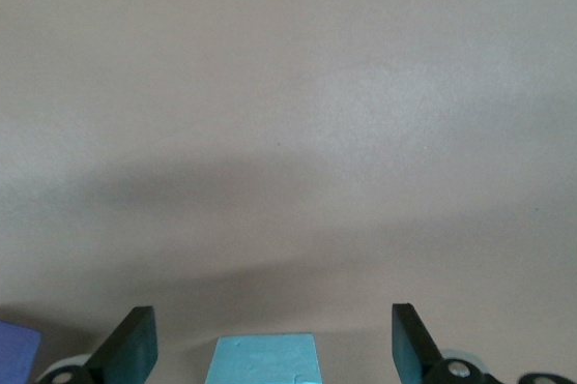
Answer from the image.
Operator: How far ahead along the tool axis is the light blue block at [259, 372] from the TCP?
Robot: 5.1 cm
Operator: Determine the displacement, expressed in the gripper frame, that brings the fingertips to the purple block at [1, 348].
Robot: 16.6 cm left, 5.7 cm down, 6.6 cm forward
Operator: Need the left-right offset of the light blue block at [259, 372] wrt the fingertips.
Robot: 1.2 cm left
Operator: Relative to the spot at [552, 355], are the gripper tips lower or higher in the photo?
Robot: higher
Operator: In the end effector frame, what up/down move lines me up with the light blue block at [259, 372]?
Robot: 6.2 cm down
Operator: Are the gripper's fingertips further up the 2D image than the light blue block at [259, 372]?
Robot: yes
